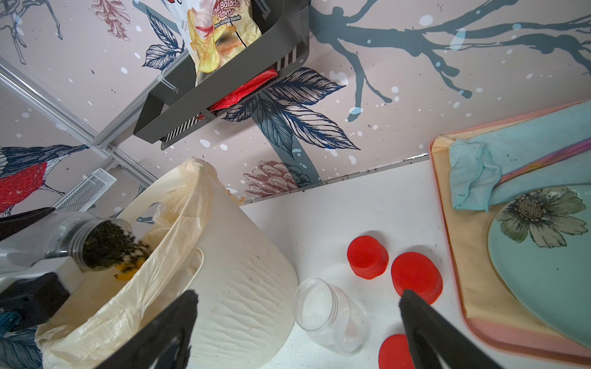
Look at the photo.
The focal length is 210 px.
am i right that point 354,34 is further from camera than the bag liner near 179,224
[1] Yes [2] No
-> [1]
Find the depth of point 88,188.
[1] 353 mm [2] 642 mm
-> [2]
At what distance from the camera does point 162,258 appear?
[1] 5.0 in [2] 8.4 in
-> [2]
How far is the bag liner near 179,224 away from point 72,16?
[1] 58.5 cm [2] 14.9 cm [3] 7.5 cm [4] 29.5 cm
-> [1]
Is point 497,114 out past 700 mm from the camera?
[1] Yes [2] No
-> [2]
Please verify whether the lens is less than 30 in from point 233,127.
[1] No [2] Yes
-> [2]
